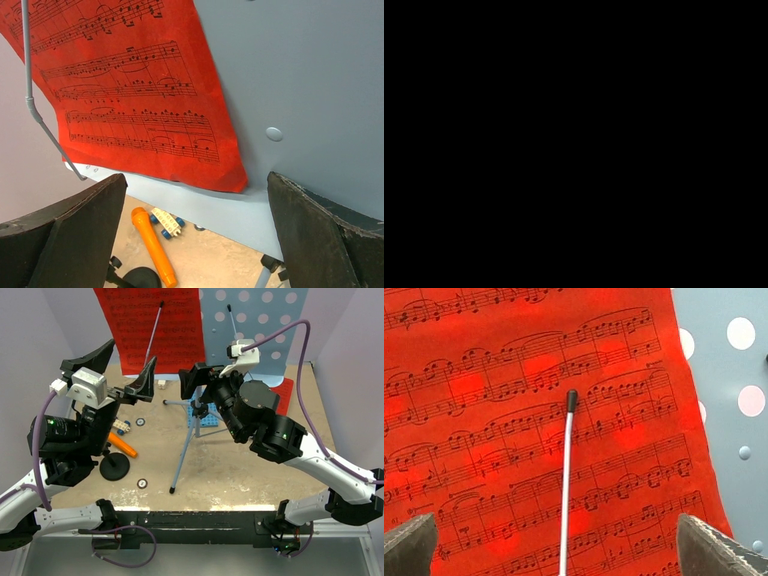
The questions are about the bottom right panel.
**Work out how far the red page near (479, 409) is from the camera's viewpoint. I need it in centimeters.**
23.1 cm

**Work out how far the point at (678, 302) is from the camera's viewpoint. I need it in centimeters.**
25.3 cm

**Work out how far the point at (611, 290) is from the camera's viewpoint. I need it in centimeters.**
24.0 cm

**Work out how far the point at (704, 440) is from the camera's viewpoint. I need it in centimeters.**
25.9 cm

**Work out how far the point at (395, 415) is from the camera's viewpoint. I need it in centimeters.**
22.2 cm

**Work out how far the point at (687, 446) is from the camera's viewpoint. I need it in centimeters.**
25.6 cm

